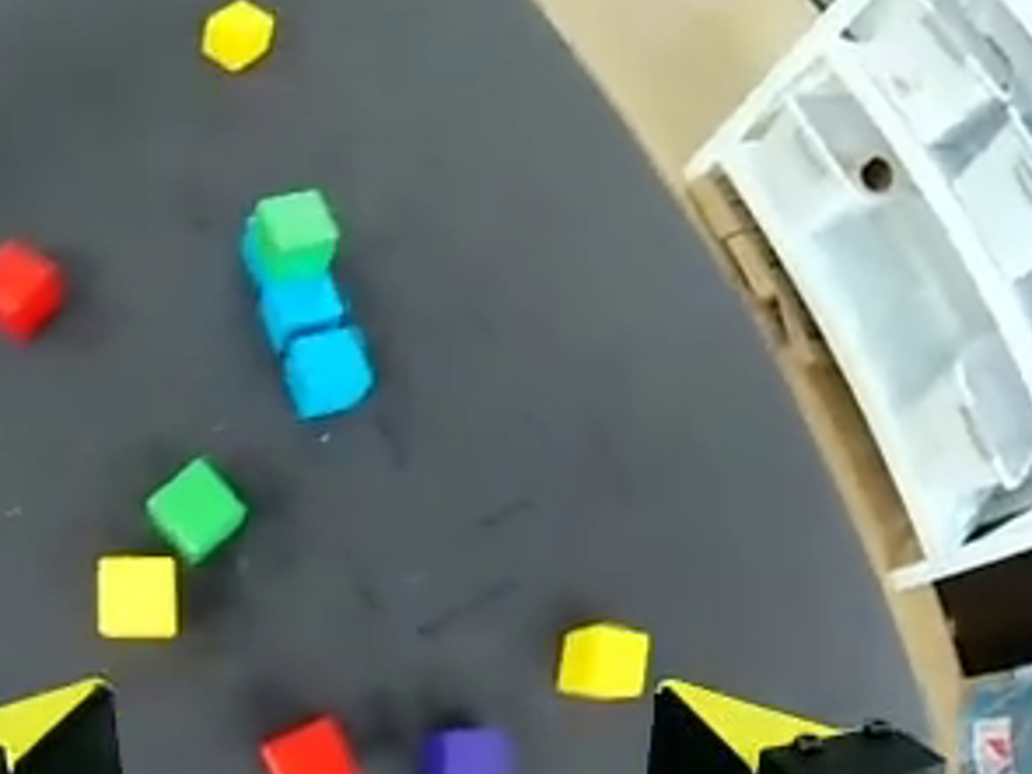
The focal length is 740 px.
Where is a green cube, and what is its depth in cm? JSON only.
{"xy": [292, 229], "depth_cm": 32.7}
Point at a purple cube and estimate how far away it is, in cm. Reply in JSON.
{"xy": [470, 758], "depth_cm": 29.4}
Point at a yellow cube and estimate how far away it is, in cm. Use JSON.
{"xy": [603, 653], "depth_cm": 33.2}
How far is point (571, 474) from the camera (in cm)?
39.8
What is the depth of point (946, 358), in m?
1.512
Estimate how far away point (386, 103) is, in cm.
45.6
